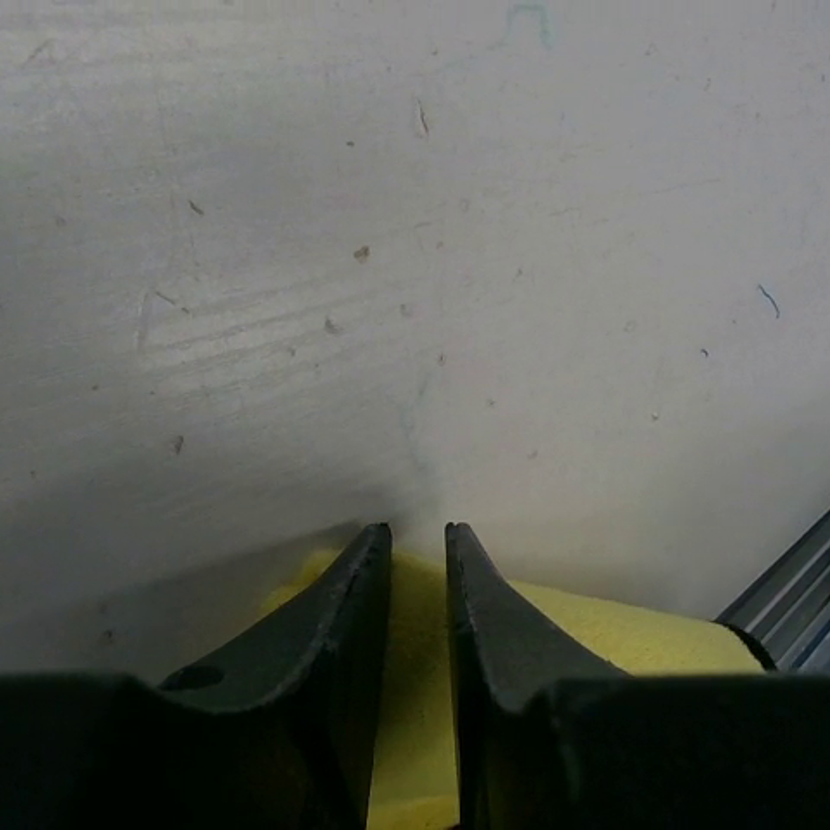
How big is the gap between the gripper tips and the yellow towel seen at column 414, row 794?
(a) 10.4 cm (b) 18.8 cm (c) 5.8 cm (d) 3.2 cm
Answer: c
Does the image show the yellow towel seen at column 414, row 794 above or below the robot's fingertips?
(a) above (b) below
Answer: b
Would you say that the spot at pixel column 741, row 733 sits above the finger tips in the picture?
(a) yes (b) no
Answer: b
